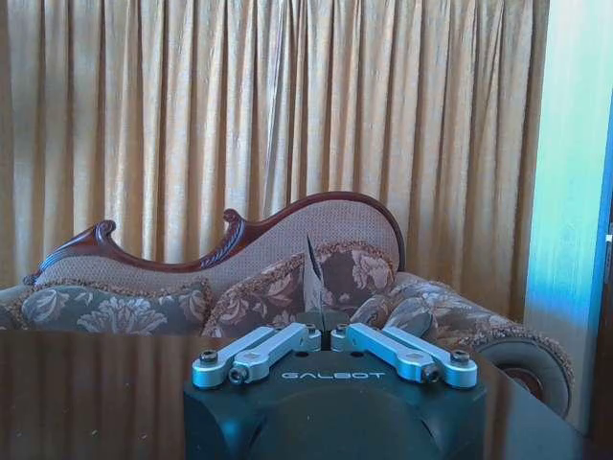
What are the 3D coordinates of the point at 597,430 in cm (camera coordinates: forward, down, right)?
(147.3, 78.3, 116.2)

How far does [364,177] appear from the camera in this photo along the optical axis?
2.309 m

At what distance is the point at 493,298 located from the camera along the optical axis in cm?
237.4

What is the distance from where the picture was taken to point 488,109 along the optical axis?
2.329 m

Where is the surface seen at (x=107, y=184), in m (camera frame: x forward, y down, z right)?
(2.201, -0.283, -1.150)

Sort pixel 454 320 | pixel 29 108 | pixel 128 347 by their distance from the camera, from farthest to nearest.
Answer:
pixel 29 108
pixel 454 320
pixel 128 347

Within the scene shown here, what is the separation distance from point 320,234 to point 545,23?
197.8cm

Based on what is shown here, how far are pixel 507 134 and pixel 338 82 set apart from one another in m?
1.099

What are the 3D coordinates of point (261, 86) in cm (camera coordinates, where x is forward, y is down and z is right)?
(218.9, -85.3, -24.3)

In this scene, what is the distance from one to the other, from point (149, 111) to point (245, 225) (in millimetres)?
1000

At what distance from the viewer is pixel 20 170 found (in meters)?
2.146

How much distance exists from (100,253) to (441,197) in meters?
1.924

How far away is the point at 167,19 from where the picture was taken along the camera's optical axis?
7.011 ft

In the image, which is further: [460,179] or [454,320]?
[460,179]

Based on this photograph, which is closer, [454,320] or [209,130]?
[454,320]

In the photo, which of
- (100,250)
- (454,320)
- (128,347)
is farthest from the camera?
(100,250)

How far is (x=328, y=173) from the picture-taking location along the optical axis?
2.309 meters

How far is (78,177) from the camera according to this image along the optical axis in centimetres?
218.0

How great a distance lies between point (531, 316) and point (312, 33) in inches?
78.13

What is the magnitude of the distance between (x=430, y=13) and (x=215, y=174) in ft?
5.320

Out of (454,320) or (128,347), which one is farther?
(454,320)

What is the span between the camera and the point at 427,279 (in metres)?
2.351

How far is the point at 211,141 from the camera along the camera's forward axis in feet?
7.185
